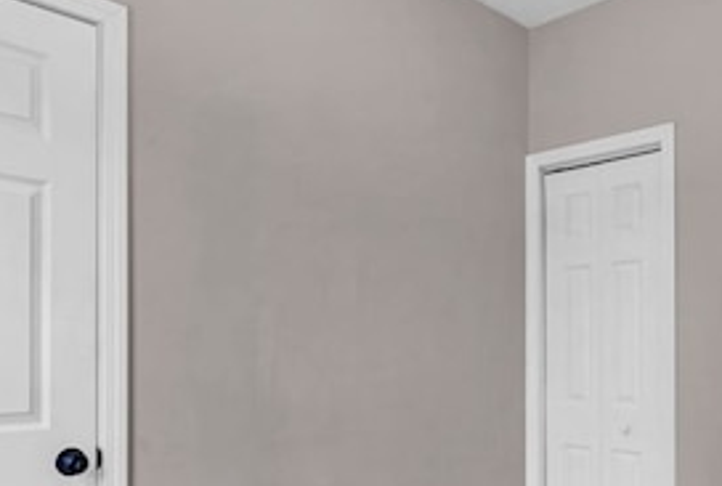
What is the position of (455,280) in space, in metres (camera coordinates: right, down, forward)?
(0.39, 0.16, 2.83)

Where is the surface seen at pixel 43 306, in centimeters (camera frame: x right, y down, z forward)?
(-76, 17, 188)

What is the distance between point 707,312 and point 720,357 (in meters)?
0.17

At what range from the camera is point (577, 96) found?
3.07 meters

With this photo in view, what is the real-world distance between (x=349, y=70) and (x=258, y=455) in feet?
4.42

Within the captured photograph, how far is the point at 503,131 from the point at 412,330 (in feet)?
3.41

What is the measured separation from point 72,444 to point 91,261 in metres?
0.47

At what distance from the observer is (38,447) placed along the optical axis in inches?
71.5

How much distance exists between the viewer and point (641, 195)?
9.26 ft

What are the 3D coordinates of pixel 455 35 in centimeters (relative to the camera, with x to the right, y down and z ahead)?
(41, -82, 301)

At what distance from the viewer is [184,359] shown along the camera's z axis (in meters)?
2.07

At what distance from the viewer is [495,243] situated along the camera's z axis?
9.87 ft

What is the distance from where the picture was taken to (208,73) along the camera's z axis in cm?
225

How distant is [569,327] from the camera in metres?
3.00

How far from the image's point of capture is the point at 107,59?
205cm

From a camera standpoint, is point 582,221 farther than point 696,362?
Yes

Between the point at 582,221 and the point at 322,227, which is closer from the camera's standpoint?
the point at 322,227

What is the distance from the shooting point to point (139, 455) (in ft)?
6.40

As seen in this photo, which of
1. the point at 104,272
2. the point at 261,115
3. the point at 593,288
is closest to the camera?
the point at 104,272

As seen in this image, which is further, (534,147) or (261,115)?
(534,147)

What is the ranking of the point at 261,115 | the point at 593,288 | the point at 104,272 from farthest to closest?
the point at 593,288 → the point at 261,115 → the point at 104,272

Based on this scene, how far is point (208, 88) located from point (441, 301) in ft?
3.73

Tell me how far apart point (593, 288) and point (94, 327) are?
196cm
